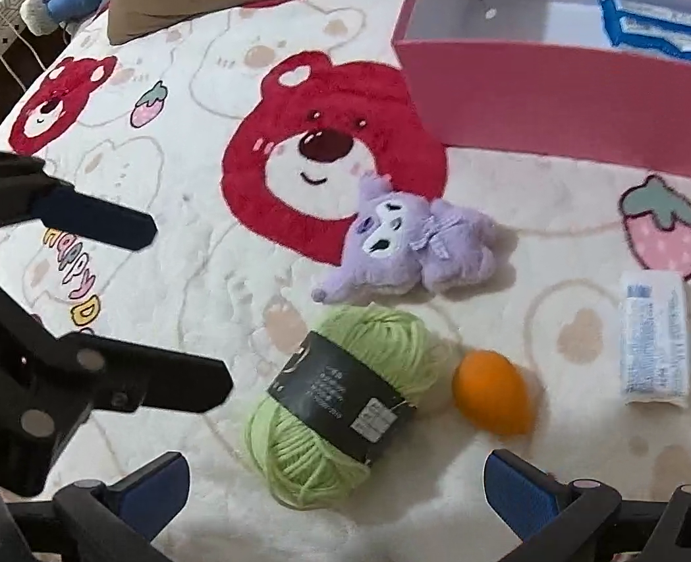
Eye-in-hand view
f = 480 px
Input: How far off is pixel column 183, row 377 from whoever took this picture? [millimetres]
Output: approximately 132 millimetres
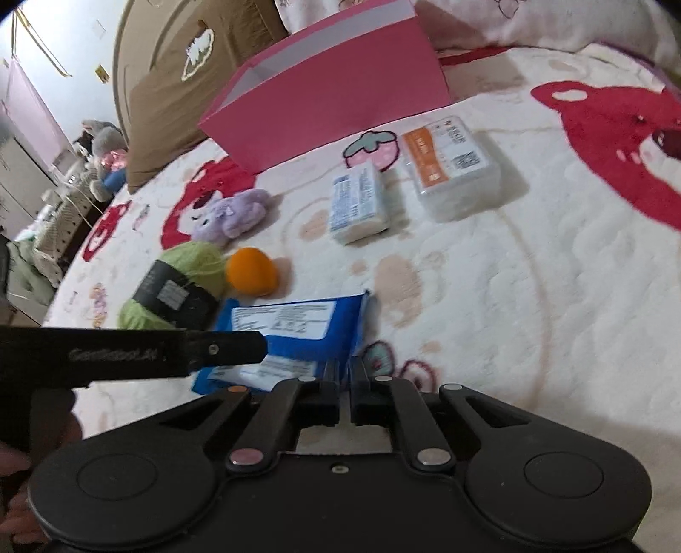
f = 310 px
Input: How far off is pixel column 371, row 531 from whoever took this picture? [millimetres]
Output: approximately 39 millimetres
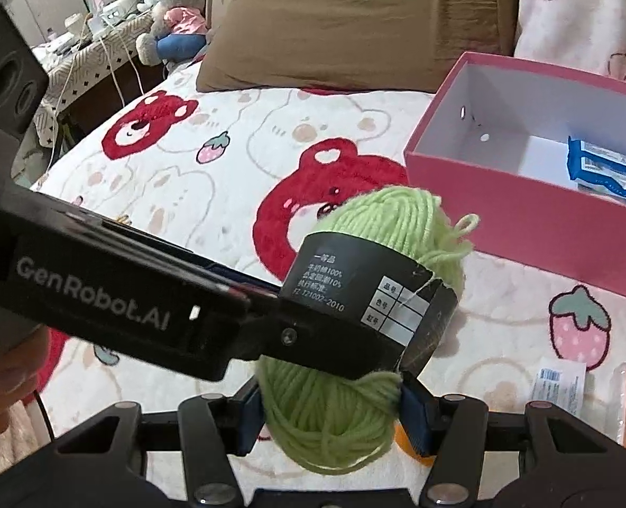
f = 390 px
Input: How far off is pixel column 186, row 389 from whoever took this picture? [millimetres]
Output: approximately 340 millimetres
